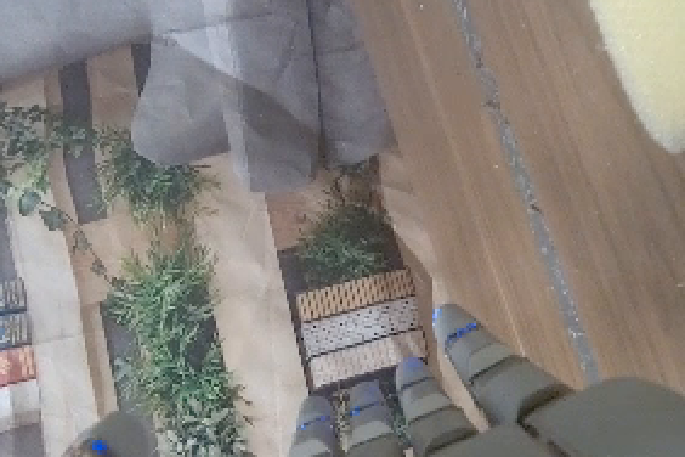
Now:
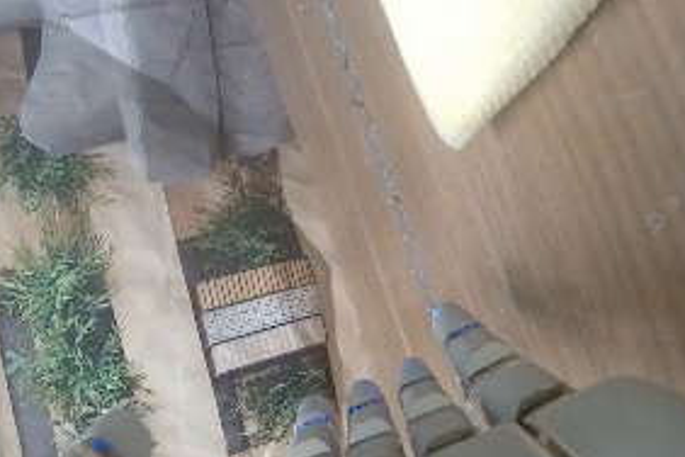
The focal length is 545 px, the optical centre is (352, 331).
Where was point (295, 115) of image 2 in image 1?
[399, 120]
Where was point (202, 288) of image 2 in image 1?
[302, 298]
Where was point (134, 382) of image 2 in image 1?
[234, 393]
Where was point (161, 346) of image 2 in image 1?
[260, 357]
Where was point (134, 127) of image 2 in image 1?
[238, 138]
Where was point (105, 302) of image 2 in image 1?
[208, 312]
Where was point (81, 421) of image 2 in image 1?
[183, 430]
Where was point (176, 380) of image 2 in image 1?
[274, 392]
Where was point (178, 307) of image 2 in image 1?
[278, 318]
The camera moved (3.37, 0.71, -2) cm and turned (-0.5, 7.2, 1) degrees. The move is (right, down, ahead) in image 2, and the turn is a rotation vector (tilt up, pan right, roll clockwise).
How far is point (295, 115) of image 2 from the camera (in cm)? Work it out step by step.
Match in image 1: (399, 120)
Lens distortion: small, but non-square pixels can throw off triangulation
Depth ≈ 54.3 cm
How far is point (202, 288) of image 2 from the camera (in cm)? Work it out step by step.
Match in image 1: (302, 298)
Lens distortion: small
With the camera's turn undone = (302, 298) rotated by (0.5, -7.2, -1) degrees = (231, 294)
Disparity in x = 231 − 202 = 29 px
Pixels from centre = 231 − 352 = -121 px
Depth = (focal length × move right − pixels from centre × move ahead) / disparity = (545 × 3.37 − (-121) × (-2)) / 29 = (1836.65 − 242) / 29 = 1594.65 / 29 = 55.0 cm
